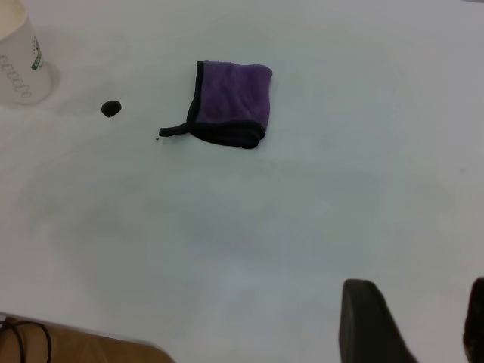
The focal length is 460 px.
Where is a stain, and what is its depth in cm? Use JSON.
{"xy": [112, 109], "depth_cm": 60.8}
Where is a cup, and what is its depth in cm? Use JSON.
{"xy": [22, 60], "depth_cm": 55.3}
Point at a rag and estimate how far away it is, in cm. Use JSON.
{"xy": [229, 103], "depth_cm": 58.0}
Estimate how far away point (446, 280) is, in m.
0.474
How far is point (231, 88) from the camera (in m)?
0.590
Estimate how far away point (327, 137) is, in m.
0.571
